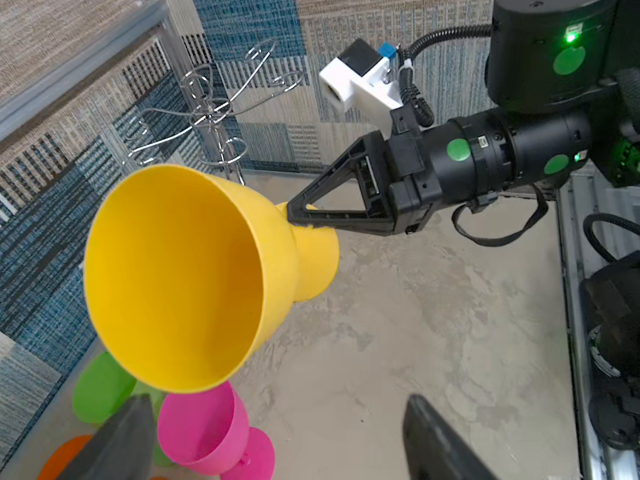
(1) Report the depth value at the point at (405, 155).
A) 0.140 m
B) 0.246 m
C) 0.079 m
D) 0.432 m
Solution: B
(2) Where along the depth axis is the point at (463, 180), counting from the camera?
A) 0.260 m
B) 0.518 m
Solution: A
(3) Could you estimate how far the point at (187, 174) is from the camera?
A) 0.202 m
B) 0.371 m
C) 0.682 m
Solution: A
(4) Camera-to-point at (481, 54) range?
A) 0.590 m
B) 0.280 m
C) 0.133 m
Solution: A
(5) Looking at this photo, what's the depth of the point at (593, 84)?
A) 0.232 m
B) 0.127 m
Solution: A
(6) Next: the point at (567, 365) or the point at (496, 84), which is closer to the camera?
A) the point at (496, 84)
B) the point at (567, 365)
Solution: A
